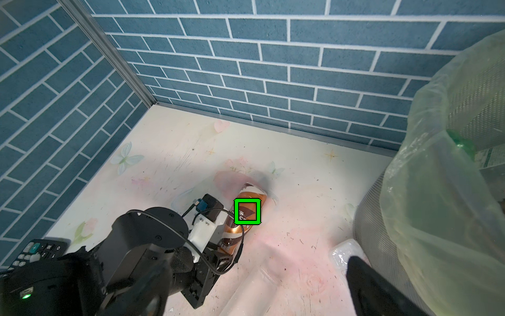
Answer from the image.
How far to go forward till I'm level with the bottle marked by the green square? 0.224 m.
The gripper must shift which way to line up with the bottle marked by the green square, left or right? Left.
